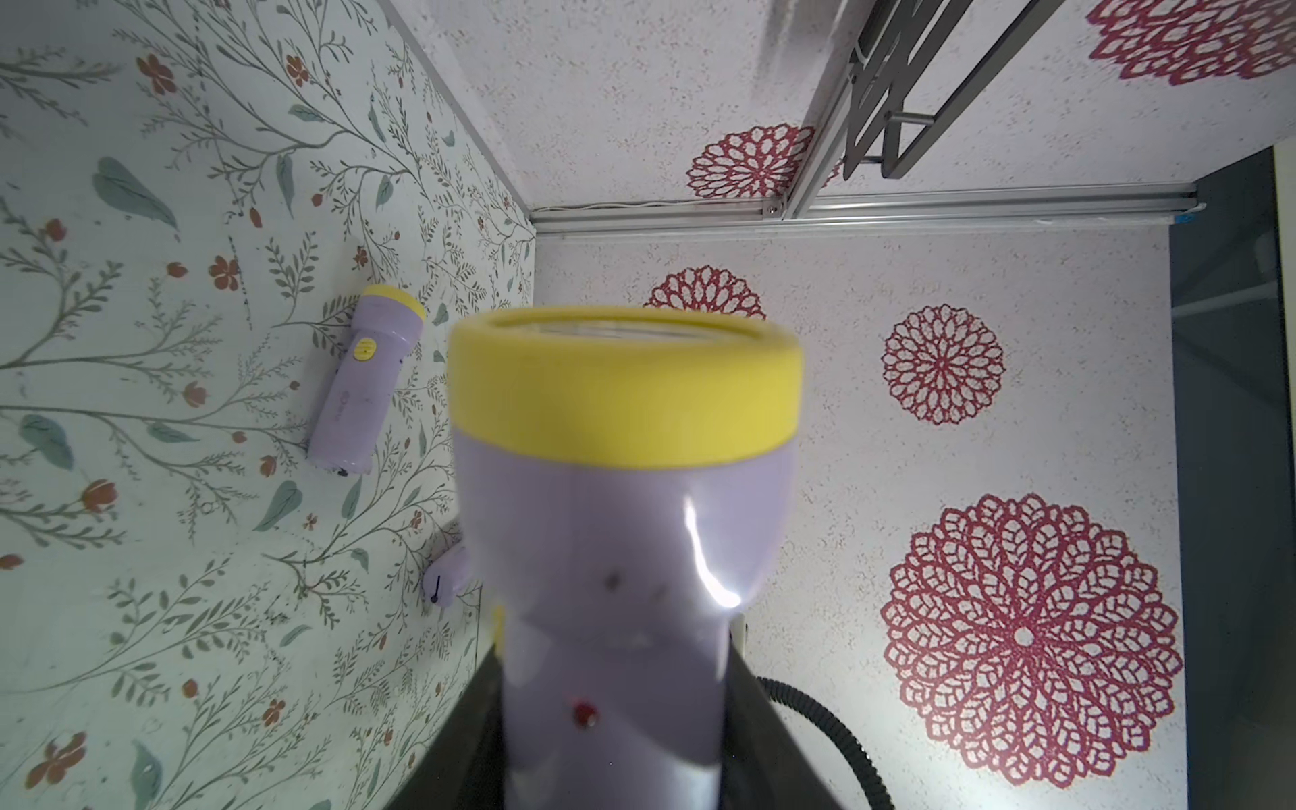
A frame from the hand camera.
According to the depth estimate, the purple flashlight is 304 mm from the camera.
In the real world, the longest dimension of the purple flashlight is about 119 mm.
